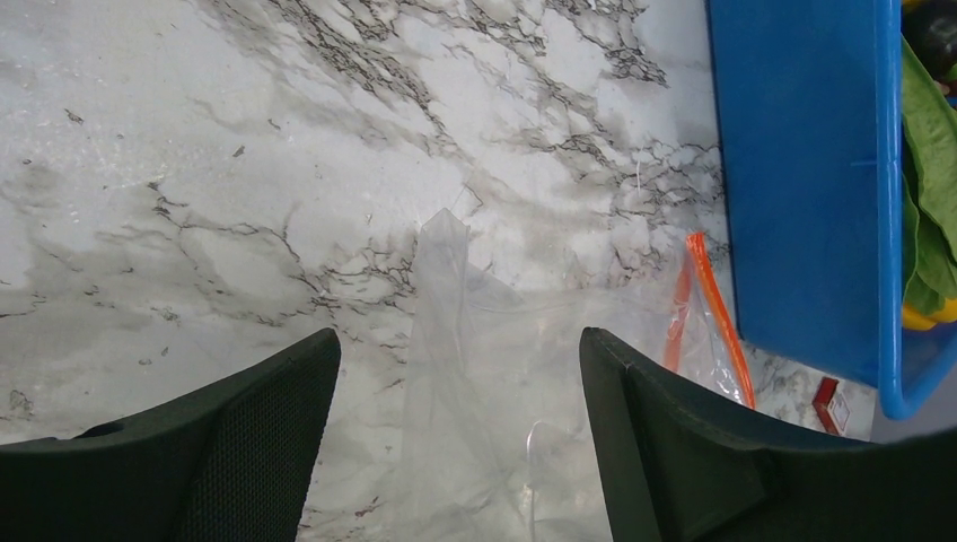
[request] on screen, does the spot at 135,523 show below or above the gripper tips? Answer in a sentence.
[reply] In the picture, the spot at 135,523 is below the gripper tips.
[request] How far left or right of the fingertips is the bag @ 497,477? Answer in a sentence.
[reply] The TCP must translate sideways to align with the bag @ 497,477, by 16 millimeters to the right.
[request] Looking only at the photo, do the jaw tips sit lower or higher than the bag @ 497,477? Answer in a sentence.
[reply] In the photo, the jaw tips appear higher than the bag @ 497,477.
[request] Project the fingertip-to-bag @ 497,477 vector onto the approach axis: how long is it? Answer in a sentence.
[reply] In the pointing direction, the distance still to close between the jaws and the bag @ 497,477 is 18 millimeters.
